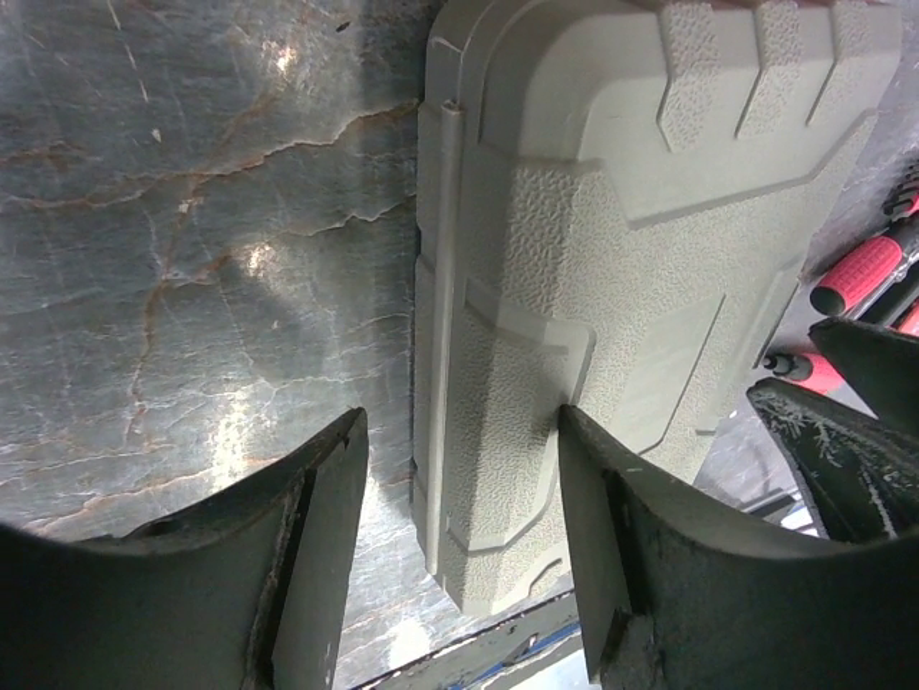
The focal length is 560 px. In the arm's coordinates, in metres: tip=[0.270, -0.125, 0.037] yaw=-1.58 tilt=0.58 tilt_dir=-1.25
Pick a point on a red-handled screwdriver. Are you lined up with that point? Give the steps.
Red-handled screwdriver: at (882, 259)
Going straight down, the gripper lands at: (460, 421)
Gap right in the picture ~ 0.277 m
Gap up in the picture ~ -0.045 m (measured parallel to the ground, though from here the point appears above the landing spot)
Picture right, in the arm's axes = (cos(yaw), sin(yaw)) = (cos(-1.58), sin(-1.58)) = (-0.009, -1.000)
Picture up, in the arm's axes = (-sin(yaw), cos(yaw)) = (1.000, -0.009)
Move = gap right * picture right + gap up * picture up = 0.277 * (-0.009, -1.000) + (-0.045) * (1.000, -0.009) = (-0.047, -0.277) m
Goal = tip + move = (0.270, -0.125) + (-0.047, -0.277) = (0.223, -0.402) m
Length of the move = sqrt((-0.047)**2 + (-0.277)**2) = 0.281 m
Lined up (within 0.02 m)? 0.281 >= 0.02, so no
